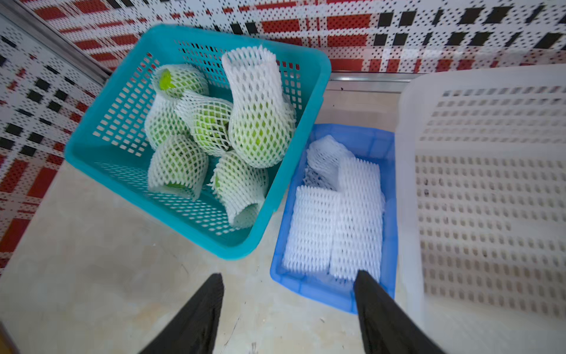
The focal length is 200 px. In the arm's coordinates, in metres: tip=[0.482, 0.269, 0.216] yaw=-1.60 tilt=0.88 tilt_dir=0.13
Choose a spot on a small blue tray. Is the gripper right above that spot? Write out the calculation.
Small blue tray: pixel (305, 289)
Going straight down, the gripper lands at: (310, 273)
Gap right in the picture: about -0.005 m
Gap up in the picture: about -0.014 m
Picture right, in the arm's axes = (cos(yaw), sin(yaw)) = (cos(-1.60), sin(-1.60)) = (-0.029, -1.000)
Picture up, in the arm's axes = (-sin(yaw), cos(yaw)) = (1.000, -0.029)
Move = gap right * picture right + gap up * picture up = -0.005 * (-0.029, -1.000) + (-0.014) * (1.000, -0.029) = (-0.014, 0.005) m
Target = tip + move = (0.482, 0.269) + (-0.014, 0.005) = (0.468, 0.274) m
Distance to move = sqrt((-0.014)^2 + 0.005^2) = 0.015 m
Lined up (within 0.02 m)? 0.015 < 0.02, so yes
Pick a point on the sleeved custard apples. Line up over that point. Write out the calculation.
Sleeved custard apples: pixel (260, 123)
Going straight down, the gripper lands at: (310, 273)
Gap right in the picture: about -0.040 m
Gap up in the picture: about 0.139 m
Picture right, in the arm's axes = (cos(yaw), sin(yaw)) = (cos(-1.60), sin(-1.60)) = (-0.029, -1.000)
Picture up, in the arm's axes = (-sin(yaw), cos(yaw)) = (1.000, -0.029)
Move = gap right * picture right + gap up * picture up = -0.040 * (-0.029, -1.000) + 0.139 * (1.000, -0.029) = (0.140, 0.036) m
Target = tip + move = (0.482, 0.269) + (0.140, 0.036) = (0.622, 0.305) m
Distance to move = sqrt(0.140^2 + 0.036^2) = 0.145 m
Lined up already (within 0.02 m)? 0.145 >= 0.02, so no
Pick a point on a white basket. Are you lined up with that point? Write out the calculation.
White basket: pixel (490, 183)
Going straight down, the gripper lands at: (310, 273)
Gap right in the picture: about 0.240 m
Gap up in the picture: about 0.104 m
Picture right, in the arm's axes = (cos(yaw), sin(yaw)) = (cos(-1.60), sin(-1.60)) = (-0.029, -1.000)
Picture up, in the arm's axes = (-sin(yaw), cos(yaw)) = (1.000, -0.029)
Move = gap right * picture right + gap up * picture up = 0.240 * (-0.029, -1.000) + 0.104 * (1.000, -0.029) = (0.097, -0.243) m
Target = tip + move = (0.482, 0.269) + (0.097, -0.243) = (0.579, 0.026) m
Distance to move = sqrt(0.097^2 + (-0.243)^2) = 0.262 m
Lined up (within 0.02 m)? 0.262 >= 0.02, so no
